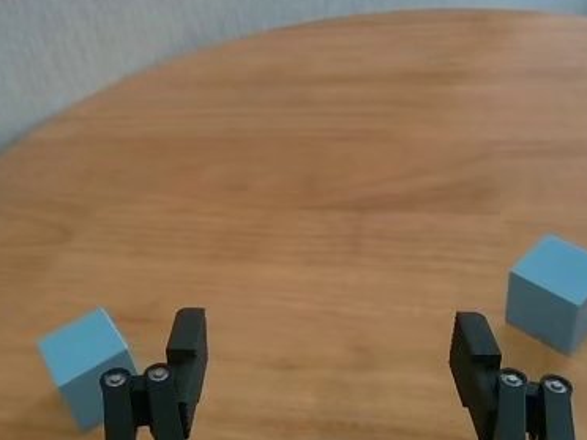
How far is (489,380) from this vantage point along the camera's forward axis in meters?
0.154

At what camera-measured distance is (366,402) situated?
0.826ft

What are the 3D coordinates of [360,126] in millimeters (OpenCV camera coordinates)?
(46, -64, 420)

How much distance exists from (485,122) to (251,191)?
6.34 inches

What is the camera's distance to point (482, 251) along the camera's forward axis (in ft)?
1.016

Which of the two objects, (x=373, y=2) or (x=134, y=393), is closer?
(x=134, y=393)

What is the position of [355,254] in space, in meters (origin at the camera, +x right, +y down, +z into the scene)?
(0.032, 0.017, 0.321)

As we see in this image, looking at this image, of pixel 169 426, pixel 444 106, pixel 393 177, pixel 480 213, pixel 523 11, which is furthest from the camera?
pixel 523 11

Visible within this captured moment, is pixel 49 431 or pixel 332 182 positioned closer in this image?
pixel 49 431

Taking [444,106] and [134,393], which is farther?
[444,106]

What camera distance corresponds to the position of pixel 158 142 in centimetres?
43.8

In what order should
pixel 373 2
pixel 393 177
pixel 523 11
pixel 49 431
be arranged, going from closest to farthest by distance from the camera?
pixel 49 431, pixel 393 177, pixel 523 11, pixel 373 2

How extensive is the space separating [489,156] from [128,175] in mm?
231

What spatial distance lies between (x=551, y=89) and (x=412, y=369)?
0.856ft

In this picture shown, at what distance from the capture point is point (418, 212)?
34.1 cm

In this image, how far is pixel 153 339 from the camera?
0.959 ft

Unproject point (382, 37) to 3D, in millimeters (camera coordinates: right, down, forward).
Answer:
(78, -161, 534)

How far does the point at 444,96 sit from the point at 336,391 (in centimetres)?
25.4

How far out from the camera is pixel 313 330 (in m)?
0.285

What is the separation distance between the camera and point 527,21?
1.710 feet

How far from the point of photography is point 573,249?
10.25 inches

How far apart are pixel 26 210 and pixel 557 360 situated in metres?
0.316

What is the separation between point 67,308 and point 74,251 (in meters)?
0.046
